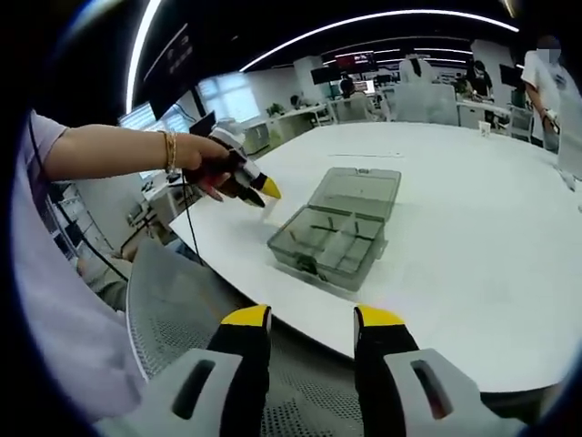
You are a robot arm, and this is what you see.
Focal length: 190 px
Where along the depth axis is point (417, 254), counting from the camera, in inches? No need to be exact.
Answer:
Approximately 10 inches.
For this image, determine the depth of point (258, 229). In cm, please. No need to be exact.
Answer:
Approximately 44 centimetres.
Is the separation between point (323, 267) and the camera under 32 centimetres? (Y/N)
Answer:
Y.
